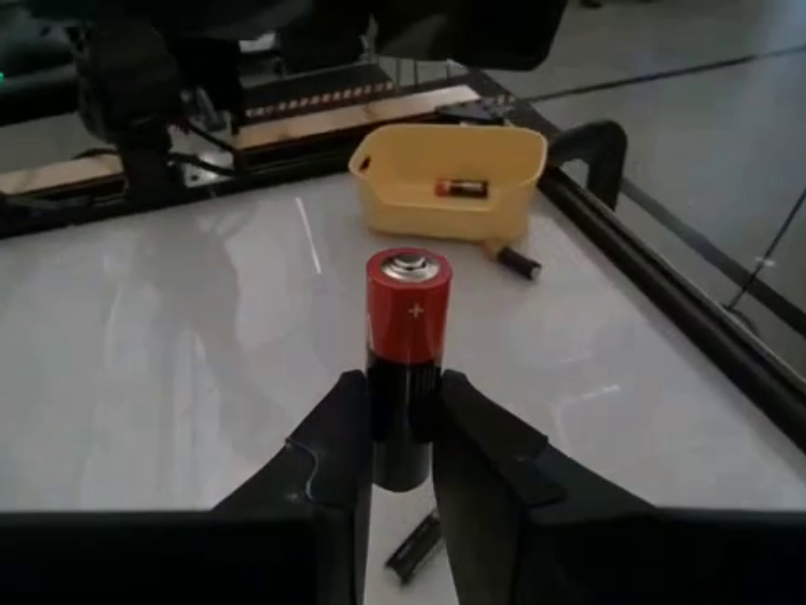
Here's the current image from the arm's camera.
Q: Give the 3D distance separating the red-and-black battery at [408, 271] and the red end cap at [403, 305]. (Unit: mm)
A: 6 mm
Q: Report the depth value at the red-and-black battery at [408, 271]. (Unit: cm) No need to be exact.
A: 9 cm
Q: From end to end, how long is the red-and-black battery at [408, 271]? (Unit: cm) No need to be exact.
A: 4 cm
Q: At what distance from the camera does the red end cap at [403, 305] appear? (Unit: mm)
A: 86 mm
